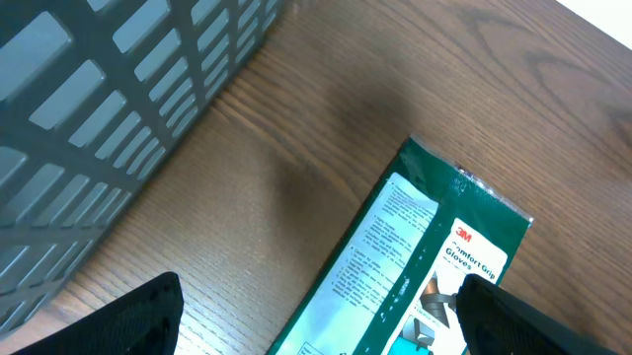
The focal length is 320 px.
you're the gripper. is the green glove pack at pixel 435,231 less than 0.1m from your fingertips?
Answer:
no
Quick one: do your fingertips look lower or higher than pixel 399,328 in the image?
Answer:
higher
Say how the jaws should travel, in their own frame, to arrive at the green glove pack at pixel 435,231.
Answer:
right 0.103m, then down 0.093m, then forward 0.160m
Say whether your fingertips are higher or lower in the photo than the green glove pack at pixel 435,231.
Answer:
lower
